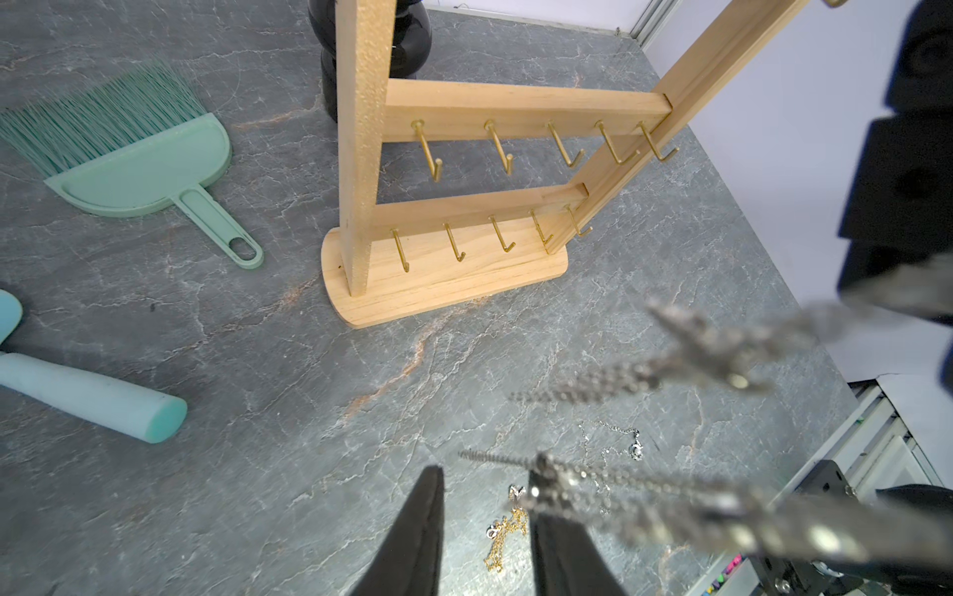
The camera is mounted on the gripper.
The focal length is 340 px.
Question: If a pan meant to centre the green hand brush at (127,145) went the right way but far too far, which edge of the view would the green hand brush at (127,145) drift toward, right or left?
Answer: right

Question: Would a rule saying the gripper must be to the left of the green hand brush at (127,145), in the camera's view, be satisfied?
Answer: no

